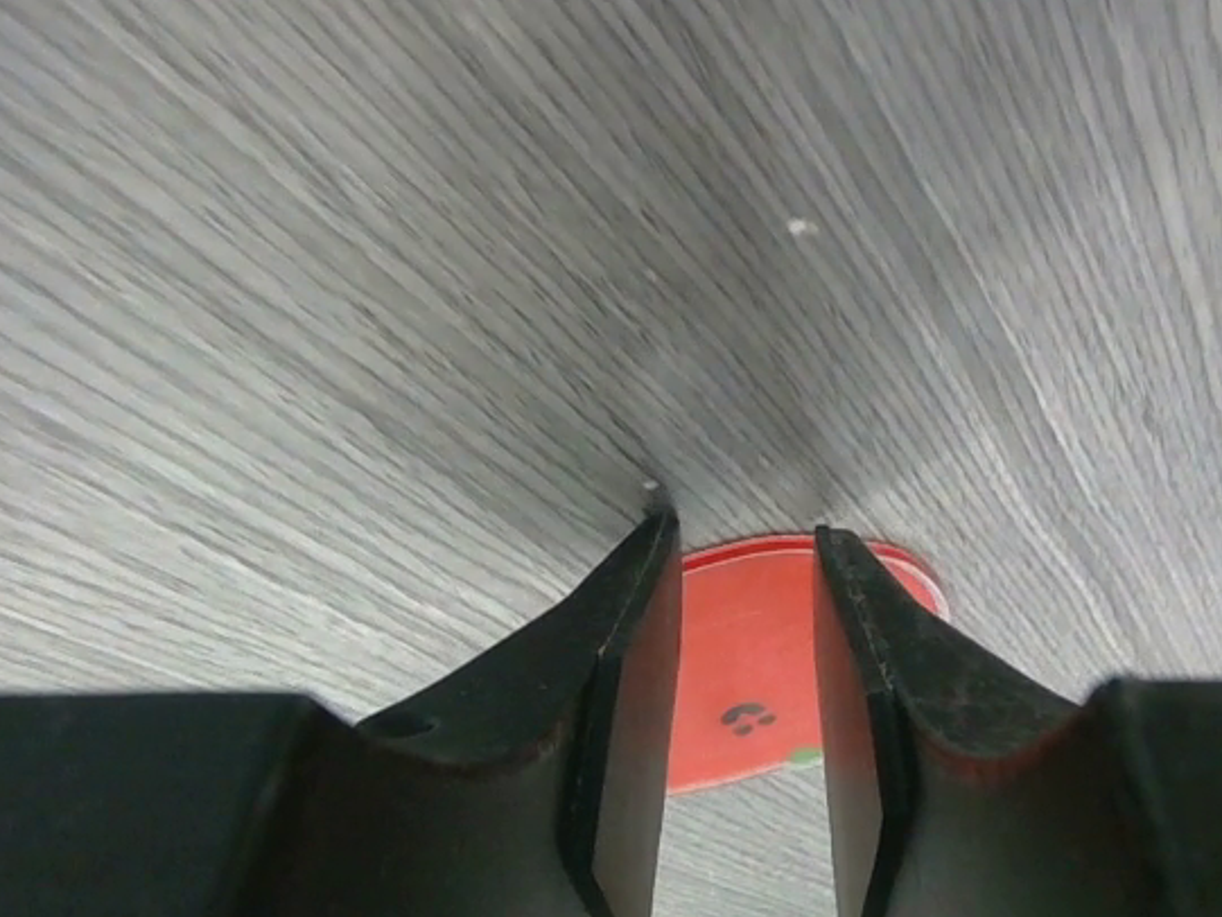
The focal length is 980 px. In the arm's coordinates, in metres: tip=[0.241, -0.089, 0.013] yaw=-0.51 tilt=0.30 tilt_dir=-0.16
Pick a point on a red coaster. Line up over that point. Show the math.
Red coaster: at (748, 683)
Going straight down, the gripper lands at: (732, 524)
Error right in the picture: about 0.002 m
Error up in the picture: about -0.047 m
Picture right, in the arm's axes = (cos(yaw), sin(yaw)) = (cos(-0.51), sin(-0.51)) = (0.873, -0.488)
Picture up, in the arm's axes = (-sin(yaw), cos(yaw)) = (0.488, 0.873)
Move = error right * picture right + error up * picture up = 0.002 * (0.873, -0.488) + (-0.047) * (0.488, 0.873) = (-0.021, -0.042) m
Target = tip + move = (0.241, -0.089) + (-0.021, -0.042) = (0.220, -0.131) m
Distance to move = sqrt((-0.021)^2 + (-0.042)^2) = 0.047 m
Already lined up (within 0.02 m)? 0.047 >= 0.02, so no
